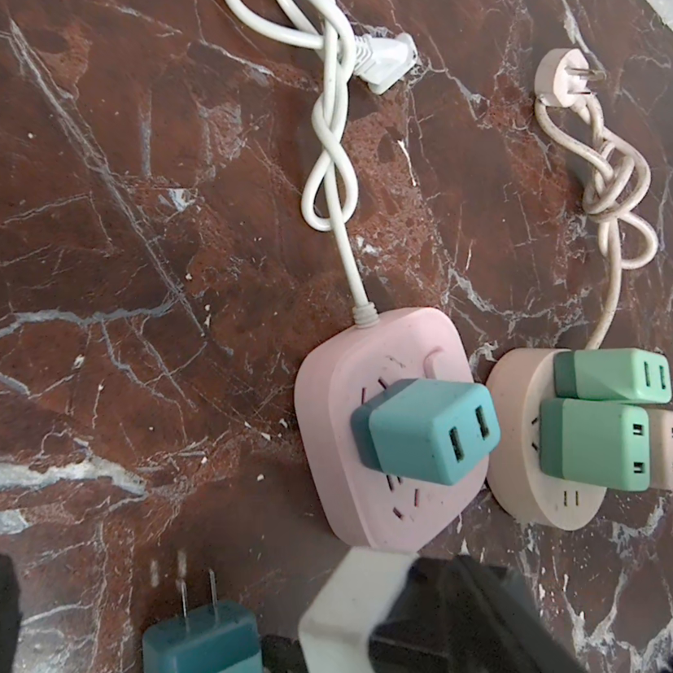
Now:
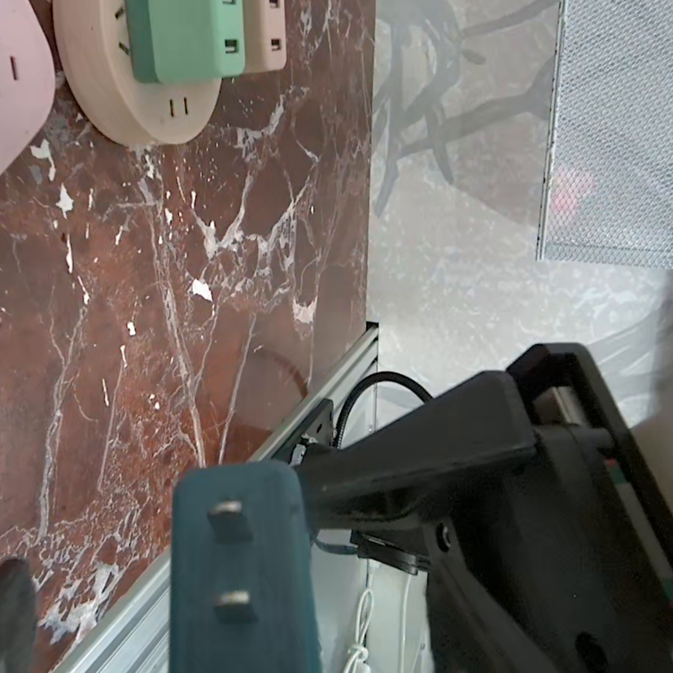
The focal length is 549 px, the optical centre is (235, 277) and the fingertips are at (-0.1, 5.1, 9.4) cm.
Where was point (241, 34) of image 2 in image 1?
[647, 458]
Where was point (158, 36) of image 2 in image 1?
[568, 445]
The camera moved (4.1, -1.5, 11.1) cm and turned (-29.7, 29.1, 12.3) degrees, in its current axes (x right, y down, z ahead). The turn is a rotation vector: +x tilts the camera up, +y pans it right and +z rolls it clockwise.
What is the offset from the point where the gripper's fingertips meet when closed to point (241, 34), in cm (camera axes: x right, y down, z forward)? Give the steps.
Same point in image 1: (647, 458)
Lens distortion: small, but non-square pixels can throw off triangulation
Estimated depth ≈ 24.1 cm
Right of the camera ≈ 0.3 cm
Down from the camera ≈ -10.0 cm
Offset = (right, down, depth) − fingertips = (0.3, -10.0, 24.1) − (-0.1, 5.1, 9.4) = (0.4, -15.1, 14.7) cm
Would closing now pinch that exact spot? no
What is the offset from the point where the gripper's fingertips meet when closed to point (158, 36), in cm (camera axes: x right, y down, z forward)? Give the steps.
Same point in image 1: (568, 445)
Lens distortion: small
Corrected for the turn = (568, 445) rotated by (29.7, -29.1, -12.3) degrees = (247, 110)
Disparity in x = 247 − 158 = 89 px
Pixels from centre = 247 − 235 = 12 px
Depth = (focal length × move right − pixels from centre × move ahead) ÷ disparity = (549 × 4.1 − 12 × 11.1) ÷ 89 = (2250.9 − 133.2) ÷ 89 = 2117.7 ÷ 89 = 23.8 cm
Right of the camera ≈ -3.3 cm
Down from the camera ≈ -9.8 cm
Offset = (right, down, depth) − fingertips = (-3.3, -9.8, 23.8) − (-0.1, 5.1, 9.4) = (-3.2, -14.9, 14.4) cm
Would closing now pinch that exact spot? no
